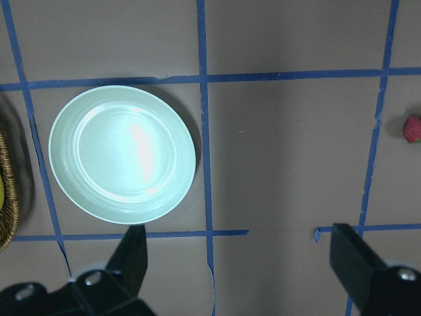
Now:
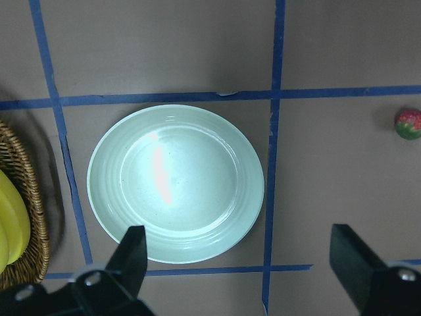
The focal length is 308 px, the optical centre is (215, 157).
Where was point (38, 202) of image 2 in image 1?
[8, 167]
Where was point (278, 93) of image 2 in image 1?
[205, 77]
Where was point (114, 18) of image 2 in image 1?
[69, 17]
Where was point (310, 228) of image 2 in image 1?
[243, 196]
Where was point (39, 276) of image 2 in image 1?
[11, 233]
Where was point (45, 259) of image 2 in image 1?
[15, 217]
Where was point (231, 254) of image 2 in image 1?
[177, 219]
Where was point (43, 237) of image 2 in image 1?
[13, 197]
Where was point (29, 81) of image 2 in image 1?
[3, 69]
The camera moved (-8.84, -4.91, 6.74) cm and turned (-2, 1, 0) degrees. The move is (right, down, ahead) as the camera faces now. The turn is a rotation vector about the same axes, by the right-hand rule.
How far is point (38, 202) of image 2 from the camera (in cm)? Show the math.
Match in image 1: (8, 167)
Lens distortion: small
Without the rotation = (8, 167) rotated by (2, -1, 0) degrees = (0, 156)
Disparity in y = 156 - 202 = -46 px
Pixels from centre = 156 - 157 = -1 px
Depth = (focal length * move down - pixels from centre * move ahead) / disparity = (308 * (-4.91) - (-1) * 6.74) / (-46) = (-1512.28 - (-6.74)) / (-46) = -1505.54 / (-46) = 32.7 cm
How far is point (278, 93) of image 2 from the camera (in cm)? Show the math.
Match in image 1: (205, 77)
Lens distortion: small
Without the rotation = (205, 77) rotated by (2, -1, 0) degrees = (199, 65)
Disparity in x = 199 - 278 = -79 px
Pixels from centre = 199 - 215 = -16 px
Depth = (focal length * move right - pixels from centre * move ahead) / disparity = (308 * (-8.84) - (-16) * 6.74) / (-79) = (-2722.72 - (-107.84)) / (-79) = -2614.88 / (-79) = 33.1 cm
